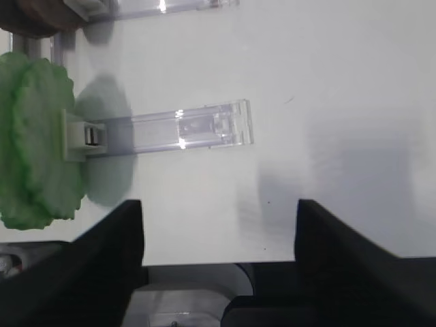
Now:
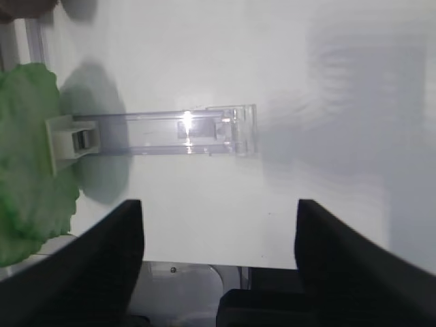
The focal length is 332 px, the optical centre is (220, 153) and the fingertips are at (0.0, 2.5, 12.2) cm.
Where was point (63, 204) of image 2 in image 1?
[69, 194]
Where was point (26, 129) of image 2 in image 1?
[46, 107]
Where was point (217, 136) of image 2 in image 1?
[215, 130]
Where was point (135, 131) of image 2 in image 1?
[140, 131]
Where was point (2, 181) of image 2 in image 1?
[22, 135]
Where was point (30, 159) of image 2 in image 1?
[46, 135]
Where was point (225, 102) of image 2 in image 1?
[222, 99]
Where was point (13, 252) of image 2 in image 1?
[20, 214]
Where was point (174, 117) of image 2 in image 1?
[176, 116]
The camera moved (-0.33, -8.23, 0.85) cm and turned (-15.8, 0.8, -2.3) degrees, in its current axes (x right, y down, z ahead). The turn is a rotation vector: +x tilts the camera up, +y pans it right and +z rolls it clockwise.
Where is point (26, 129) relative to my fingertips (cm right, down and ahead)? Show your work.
Same point in image 1: (46, 107)
Lens distortion: small
Without the rotation = (46, 107) rotated by (15.8, -0.8, 2.3) degrees = (29, -1)
Disparity in y = -1 - 129 = -130 px
Pixels from centre = -1 - 153 = -154 px
Depth = (focal length * move down - pixels from centre * move ahead) / disparity = (332 * (-8.23) - (-154) * 0.85) / (-130) = (-2732.36 - (-130.9)) / (-130) = -2601.46 / (-130) = 20.0 cm
Right of the camera = (x - centre x) * depth / focal length = (26 - 220) * 20.0 / 332 = -11.7 cm
Down from the camera = (y - centre y) * depth / focal length = (129 - 153) * 20.0 / 332 = -1.4 cm
Offset = (right, down, depth) - fingertips = (-11.7, -1.4, 20.0) - (0.0, 2.5, 12.2) = (-11.7, -3.9, 7.8) cm
Would closing now pinch that exact spot? no
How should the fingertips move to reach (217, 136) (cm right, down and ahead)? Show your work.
Same point in image 1: (215, 130)
Lens distortion: small
Without the rotation = (215, 130) rotated by (15.8, -0.8, 2.3) degrees = (213, 33)
Disparity in y = 33 - 136 = -103 px
Pixels from centre = 33 - 153 = -120 px
Depth = (focal length * move down - pixels from centre * move ahead) / disparity = (332 * (-8.23) - (-120) * 0.85) / (-103) = (-2732.36 - (-102)) / (-103) = -2630.36 / (-103) = 25.5 cm
Right of the camera = (x - centre x) * depth / focal length = (217 - 220) * 25.5 / 332 = -0.2 cm
Down from the camera = (y - centre y) * depth / focal length = (136 - 153) * 25.5 / 332 = -1.3 cm
Offset = (right, down, depth) - fingertips = (-0.2, -1.3, 25.5) - (0.0, 2.5, 12.2) = (-0.2, -3.8, 13.3) cm
Would closing now pinch that exact spot? no
